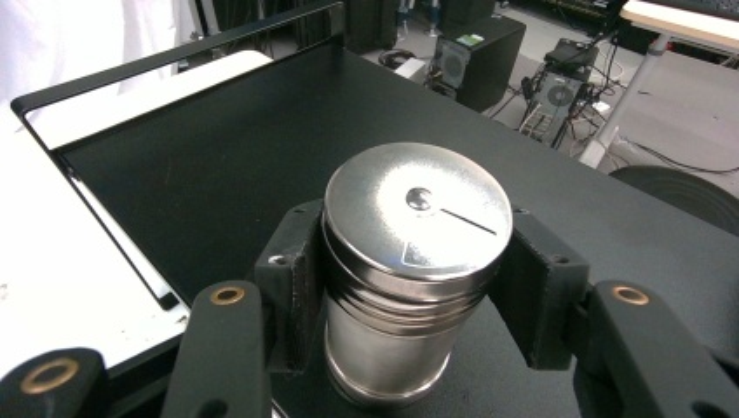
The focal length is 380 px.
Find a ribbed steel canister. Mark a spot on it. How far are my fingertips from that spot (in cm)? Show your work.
Where the fingertips would meet: at (399, 230), depth ≈ 11.2 cm
Ribbed steel canister: at (419, 222), depth ≈ 6.5 cm
Forward = object depth − fingertip depth = 6.5 − 11.2 = -4.7 cm
Right of the fingertips ≈ 0.0 cm
Down from the fingertips ≈ -0.4 cm
Straight-line distance = √(forward² + right² + down²) = √((-4.7)² + 0.0² + (-0.4)²) = 4.7 cm
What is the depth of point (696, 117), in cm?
183.1
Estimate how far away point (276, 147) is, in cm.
21.4
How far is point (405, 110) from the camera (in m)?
0.247
